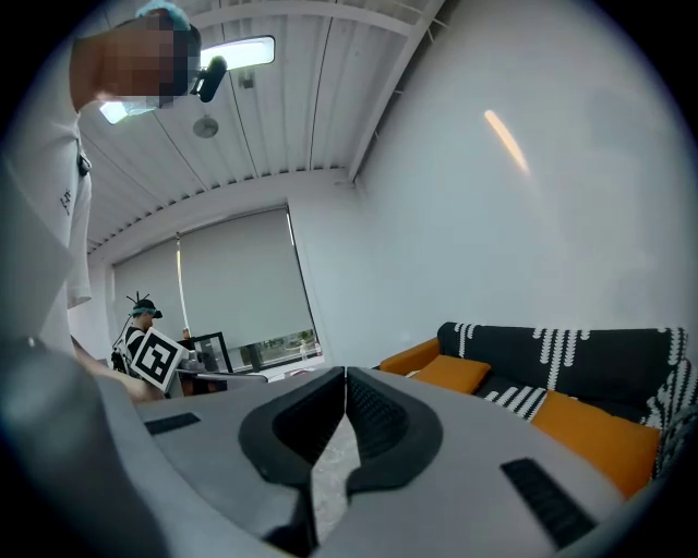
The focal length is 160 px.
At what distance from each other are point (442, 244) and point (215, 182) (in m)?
2.750

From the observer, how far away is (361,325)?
202.8cm

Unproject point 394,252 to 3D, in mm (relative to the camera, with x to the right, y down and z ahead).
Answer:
(534, -387, 1811)

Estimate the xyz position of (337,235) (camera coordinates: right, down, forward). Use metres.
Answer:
(-0.124, -0.658, 2.096)

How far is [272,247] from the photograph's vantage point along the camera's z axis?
2062mm

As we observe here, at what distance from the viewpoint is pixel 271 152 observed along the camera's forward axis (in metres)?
1.546

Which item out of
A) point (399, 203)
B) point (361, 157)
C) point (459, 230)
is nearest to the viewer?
point (459, 230)

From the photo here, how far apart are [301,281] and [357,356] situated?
1190 mm

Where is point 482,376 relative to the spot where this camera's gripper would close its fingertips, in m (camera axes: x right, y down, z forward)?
(0.779, 0.461, 0.609)

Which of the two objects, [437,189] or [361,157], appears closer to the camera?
[437,189]

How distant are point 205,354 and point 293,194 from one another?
2.219 metres

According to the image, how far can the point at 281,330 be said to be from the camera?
1.987m

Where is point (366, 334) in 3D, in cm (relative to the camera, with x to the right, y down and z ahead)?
(25.1, 60.0, 203.1)

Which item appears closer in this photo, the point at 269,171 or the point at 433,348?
the point at 433,348

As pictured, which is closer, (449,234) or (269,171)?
(449,234)

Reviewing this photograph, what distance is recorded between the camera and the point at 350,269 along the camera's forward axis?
2079 millimetres

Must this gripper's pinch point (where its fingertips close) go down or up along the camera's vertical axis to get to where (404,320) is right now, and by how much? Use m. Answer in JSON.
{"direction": "down", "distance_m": 0.354}

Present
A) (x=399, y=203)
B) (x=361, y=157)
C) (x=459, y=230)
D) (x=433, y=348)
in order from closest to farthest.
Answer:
1. (x=459, y=230)
2. (x=433, y=348)
3. (x=399, y=203)
4. (x=361, y=157)

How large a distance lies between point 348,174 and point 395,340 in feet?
7.955

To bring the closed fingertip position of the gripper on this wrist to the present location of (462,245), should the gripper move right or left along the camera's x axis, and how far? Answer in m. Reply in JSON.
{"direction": "right", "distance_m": 0.807}

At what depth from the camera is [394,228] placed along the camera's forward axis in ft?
5.641

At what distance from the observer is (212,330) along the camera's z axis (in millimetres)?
1799

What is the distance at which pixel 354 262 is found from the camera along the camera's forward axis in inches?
82.75

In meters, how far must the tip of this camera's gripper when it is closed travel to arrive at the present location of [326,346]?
1.942

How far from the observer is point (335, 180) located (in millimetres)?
2127

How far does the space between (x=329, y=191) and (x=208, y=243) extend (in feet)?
6.136

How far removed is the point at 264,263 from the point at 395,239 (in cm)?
164.9
